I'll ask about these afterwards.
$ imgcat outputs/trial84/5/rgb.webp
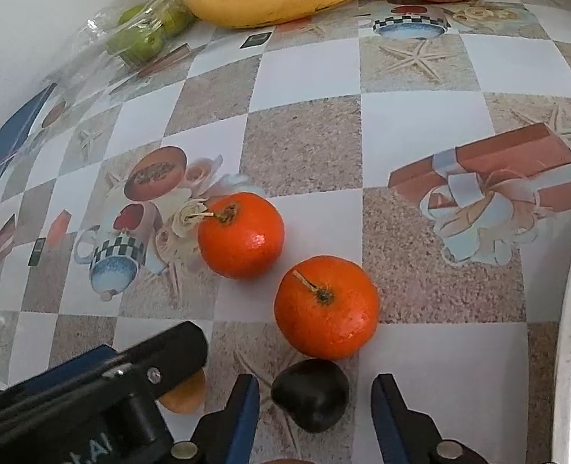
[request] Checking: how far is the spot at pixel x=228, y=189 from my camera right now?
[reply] 18.6cm.
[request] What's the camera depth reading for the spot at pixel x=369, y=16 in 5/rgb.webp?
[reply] Its depth is about 22.2cm.
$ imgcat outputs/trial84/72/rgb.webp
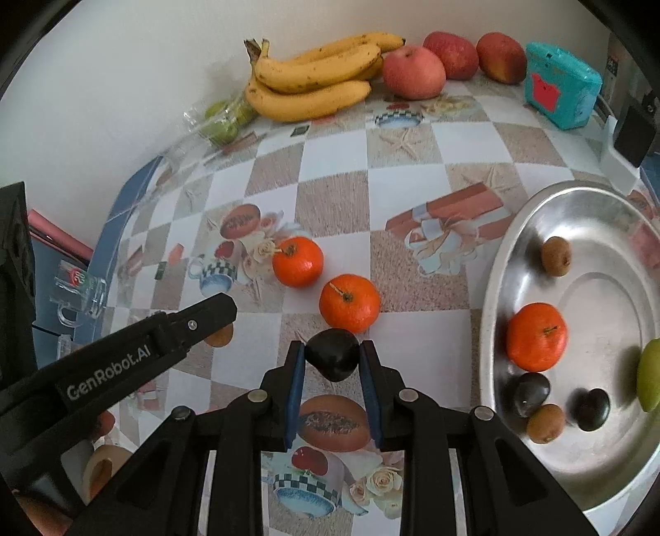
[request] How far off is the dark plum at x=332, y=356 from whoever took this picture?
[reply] Looks like 11.5cm.
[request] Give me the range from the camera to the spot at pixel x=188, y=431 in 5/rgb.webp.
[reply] Roughly 13.4cm.
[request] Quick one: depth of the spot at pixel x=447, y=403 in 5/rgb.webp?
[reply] It's roughly 10.6cm from the lens.
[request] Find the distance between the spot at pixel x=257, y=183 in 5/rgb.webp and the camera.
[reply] Roughly 18.0cm from the viewpoint.
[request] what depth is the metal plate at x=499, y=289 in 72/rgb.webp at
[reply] Its depth is about 11.0cm.
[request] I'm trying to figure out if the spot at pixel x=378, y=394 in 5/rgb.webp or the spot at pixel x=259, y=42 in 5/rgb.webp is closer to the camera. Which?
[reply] The spot at pixel x=378, y=394 in 5/rgb.webp is nearer.
